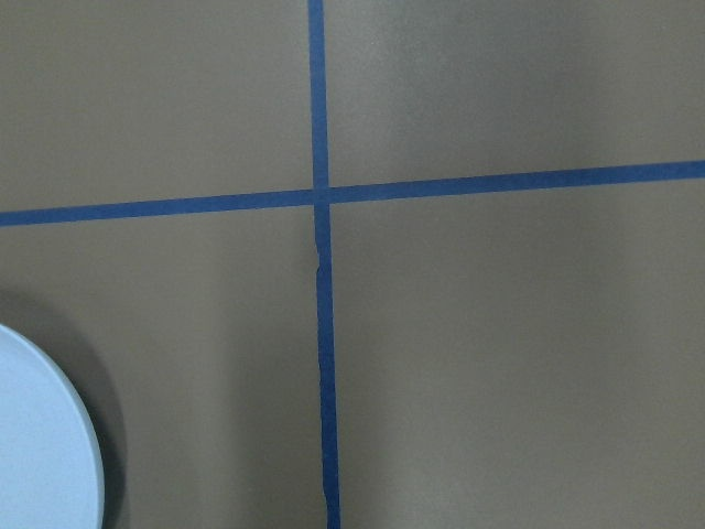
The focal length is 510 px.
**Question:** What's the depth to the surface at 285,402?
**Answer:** The distance from the camera to the surface at 285,402 is 31.6 cm.

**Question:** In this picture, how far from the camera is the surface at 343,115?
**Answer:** The z-distance from the camera to the surface at 343,115 is 32.1 cm.

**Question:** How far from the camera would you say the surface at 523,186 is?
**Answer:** The surface at 523,186 has a depth from the camera of 30.3 cm.

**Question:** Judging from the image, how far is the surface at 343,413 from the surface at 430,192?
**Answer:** The 3D distance between the surface at 343,413 and the surface at 430,192 comes to 14.5 cm.

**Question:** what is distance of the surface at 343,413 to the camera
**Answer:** Measured from the camera, the surface at 343,413 is 31.0 cm away.

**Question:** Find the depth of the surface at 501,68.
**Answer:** Measured from the camera, the surface at 501,68 is 30.9 cm away.

